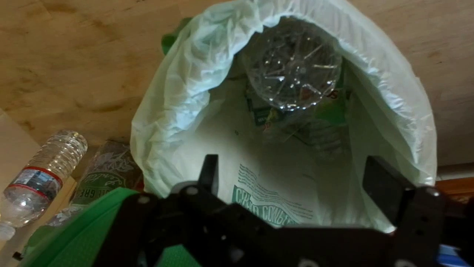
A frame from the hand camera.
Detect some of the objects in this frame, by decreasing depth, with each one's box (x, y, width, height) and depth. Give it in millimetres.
1. green food wrapper: [71, 140, 70, 65]; 463 mm
2. clear plastic bottle: [0, 130, 87, 110]; 408 mm
3. green printed plastic bag: [131, 0, 306, 232]; 182 mm
4. clear plastic bottle: [240, 17, 103, 94]; 178 mm

